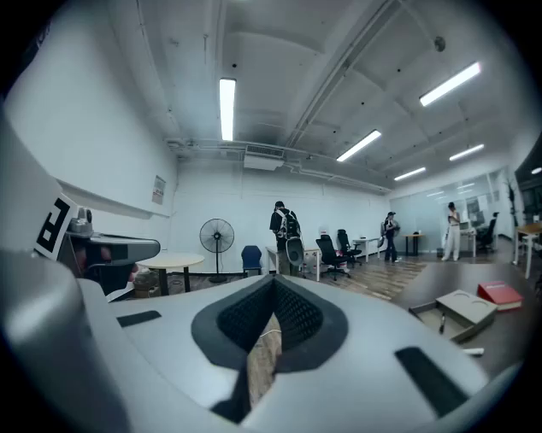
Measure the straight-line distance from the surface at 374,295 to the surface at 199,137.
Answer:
Straight line: 4512 millimetres.
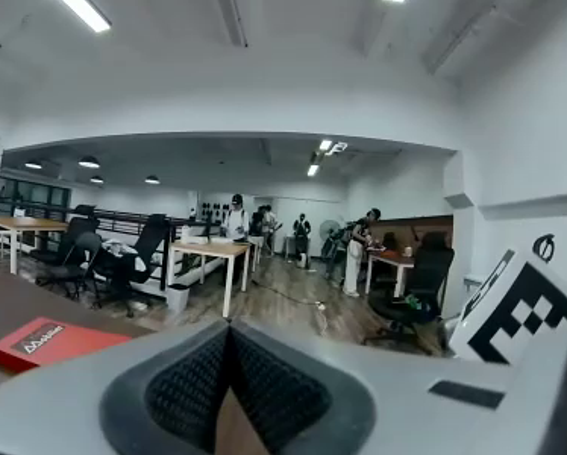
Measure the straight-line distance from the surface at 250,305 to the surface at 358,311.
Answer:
Straight line: 1435 millimetres.
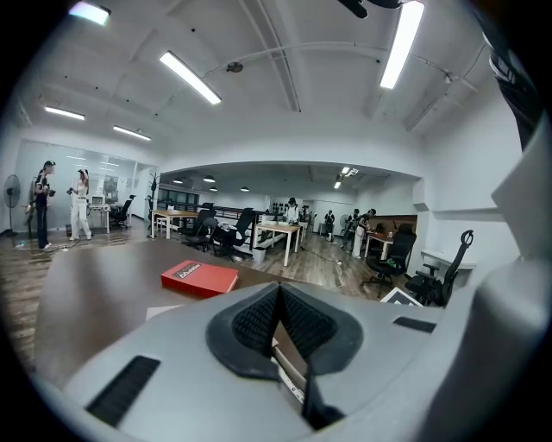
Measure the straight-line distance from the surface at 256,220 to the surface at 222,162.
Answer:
Straight line: 1697 millimetres.
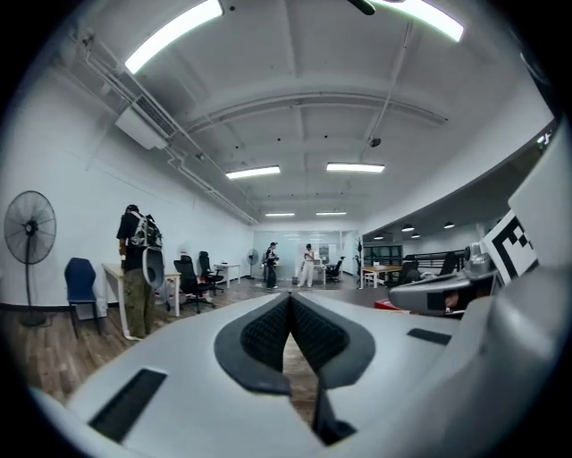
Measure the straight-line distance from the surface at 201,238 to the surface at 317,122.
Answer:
Straight line: 3894 millimetres.
